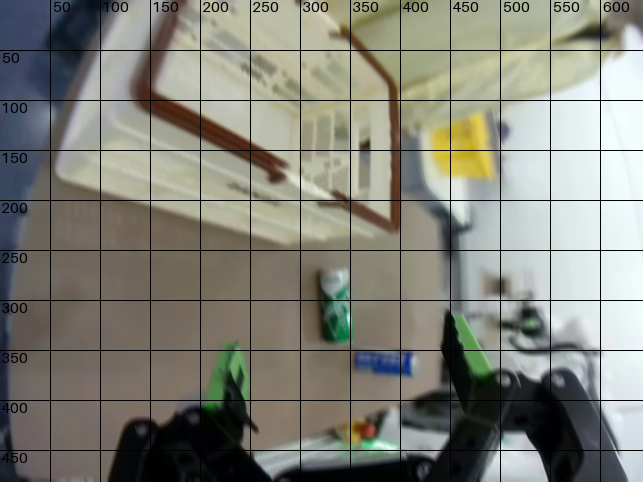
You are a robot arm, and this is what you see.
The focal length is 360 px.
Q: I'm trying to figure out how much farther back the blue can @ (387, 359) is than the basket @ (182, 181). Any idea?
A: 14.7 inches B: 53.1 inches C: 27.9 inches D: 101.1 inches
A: A
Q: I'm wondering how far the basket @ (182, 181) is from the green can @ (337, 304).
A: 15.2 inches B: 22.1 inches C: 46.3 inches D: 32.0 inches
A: A
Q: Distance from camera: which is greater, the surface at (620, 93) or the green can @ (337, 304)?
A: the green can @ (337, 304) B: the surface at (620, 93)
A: B
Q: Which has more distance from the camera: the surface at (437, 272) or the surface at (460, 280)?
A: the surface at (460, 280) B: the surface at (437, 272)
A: A
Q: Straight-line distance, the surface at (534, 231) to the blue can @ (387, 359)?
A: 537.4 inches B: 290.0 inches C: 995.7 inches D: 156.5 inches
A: D
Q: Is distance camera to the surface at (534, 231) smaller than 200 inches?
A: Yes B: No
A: A
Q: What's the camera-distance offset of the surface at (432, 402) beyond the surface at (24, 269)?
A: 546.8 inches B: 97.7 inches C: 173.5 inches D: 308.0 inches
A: B
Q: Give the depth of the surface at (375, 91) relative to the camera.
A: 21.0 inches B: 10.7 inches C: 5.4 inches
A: A
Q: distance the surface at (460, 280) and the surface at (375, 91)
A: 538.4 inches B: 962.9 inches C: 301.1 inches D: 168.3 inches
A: D
